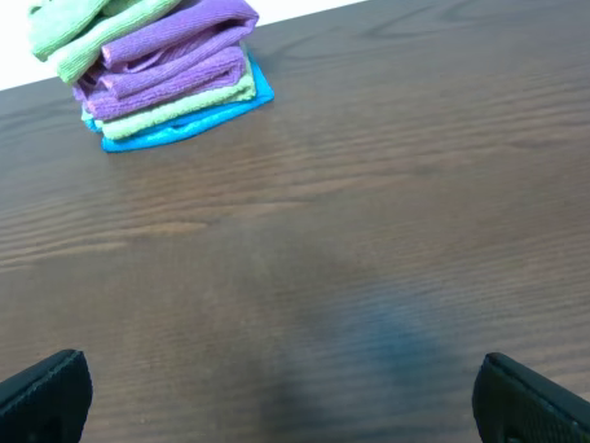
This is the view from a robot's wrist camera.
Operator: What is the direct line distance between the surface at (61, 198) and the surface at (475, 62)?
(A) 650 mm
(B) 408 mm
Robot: B
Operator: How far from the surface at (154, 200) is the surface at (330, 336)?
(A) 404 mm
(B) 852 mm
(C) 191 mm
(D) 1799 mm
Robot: C
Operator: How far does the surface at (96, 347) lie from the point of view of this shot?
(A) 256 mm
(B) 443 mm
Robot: A
